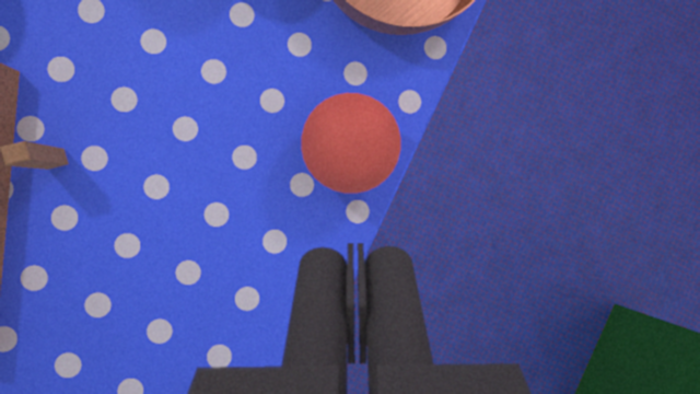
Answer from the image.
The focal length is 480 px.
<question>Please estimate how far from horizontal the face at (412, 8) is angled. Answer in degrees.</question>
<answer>0</answer>
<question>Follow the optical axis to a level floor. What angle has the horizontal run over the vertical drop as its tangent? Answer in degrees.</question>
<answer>7</answer>
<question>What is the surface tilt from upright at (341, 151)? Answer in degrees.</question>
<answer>68</answer>
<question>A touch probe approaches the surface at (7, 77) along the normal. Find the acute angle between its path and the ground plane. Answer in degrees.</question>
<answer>0</answer>
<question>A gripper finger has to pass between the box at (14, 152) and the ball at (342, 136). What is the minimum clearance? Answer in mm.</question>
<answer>157</answer>
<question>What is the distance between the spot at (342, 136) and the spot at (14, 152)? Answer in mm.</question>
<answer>189</answer>
